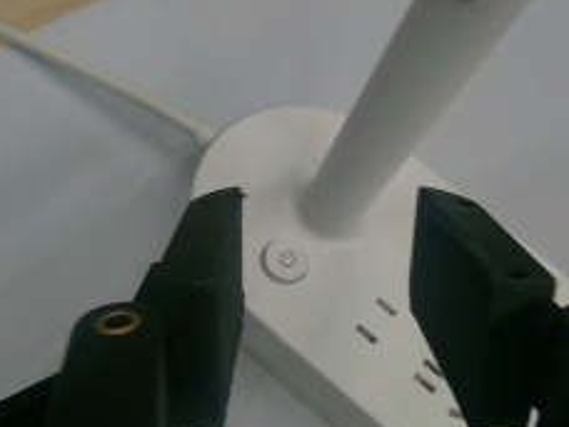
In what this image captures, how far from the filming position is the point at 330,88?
272 millimetres

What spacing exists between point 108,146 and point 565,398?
0.197 metres

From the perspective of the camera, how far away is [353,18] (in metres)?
0.301

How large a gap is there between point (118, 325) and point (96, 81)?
0.184 metres

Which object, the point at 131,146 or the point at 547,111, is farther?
the point at 547,111

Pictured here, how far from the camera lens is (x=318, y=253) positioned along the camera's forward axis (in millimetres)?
190

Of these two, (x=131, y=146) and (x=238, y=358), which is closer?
(x=238, y=358)

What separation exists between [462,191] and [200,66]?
0.458ft

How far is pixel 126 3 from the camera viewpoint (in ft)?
0.868

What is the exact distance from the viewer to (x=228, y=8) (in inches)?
11.03

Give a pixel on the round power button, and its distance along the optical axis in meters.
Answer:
[288,260], 0.184 meters

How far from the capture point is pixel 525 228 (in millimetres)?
260

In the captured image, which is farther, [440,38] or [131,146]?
[131,146]

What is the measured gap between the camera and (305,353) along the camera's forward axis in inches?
6.82

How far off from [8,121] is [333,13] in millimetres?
178

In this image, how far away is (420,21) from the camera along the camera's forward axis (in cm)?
11.8

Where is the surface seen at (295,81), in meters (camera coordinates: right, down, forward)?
(0.005, -0.066, 0.269)

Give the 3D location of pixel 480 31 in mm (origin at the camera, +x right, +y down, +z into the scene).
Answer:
(41, -39, 114)

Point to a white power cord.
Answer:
(3, 36)
